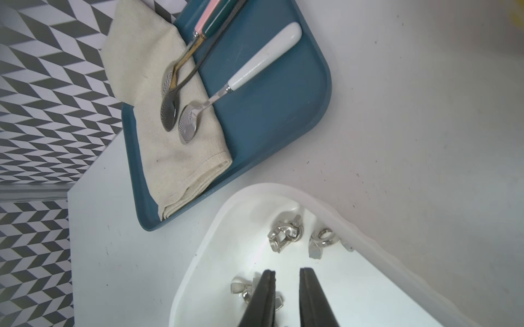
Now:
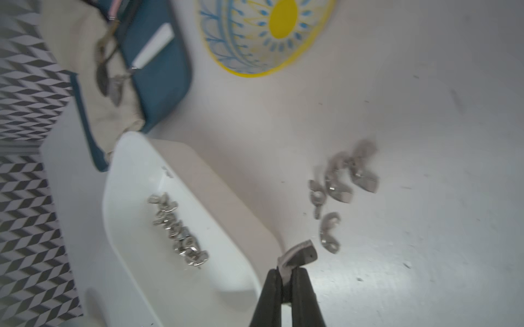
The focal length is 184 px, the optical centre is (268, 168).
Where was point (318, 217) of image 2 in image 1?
out of view
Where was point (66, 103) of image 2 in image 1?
[109, 141]
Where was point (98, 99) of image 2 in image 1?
[158, 135]
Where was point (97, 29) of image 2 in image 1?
[172, 50]
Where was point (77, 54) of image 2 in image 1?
[139, 82]
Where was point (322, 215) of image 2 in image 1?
out of view
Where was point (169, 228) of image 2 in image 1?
out of view
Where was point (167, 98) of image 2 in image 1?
[280, 128]
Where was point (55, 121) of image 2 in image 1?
[91, 162]
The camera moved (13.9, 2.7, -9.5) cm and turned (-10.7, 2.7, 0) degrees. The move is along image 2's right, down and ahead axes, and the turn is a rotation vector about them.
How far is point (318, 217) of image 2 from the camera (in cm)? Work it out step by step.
Same point in image 1: out of view, so can't triangulate
Depth by eye ≈ 17.6 cm
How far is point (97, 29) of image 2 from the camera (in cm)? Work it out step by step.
Same point in image 1: (172, 50)
Lens distortion: small, but non-square pixels can throw off triangulation
Depth by eye ≈ 28.5 cm
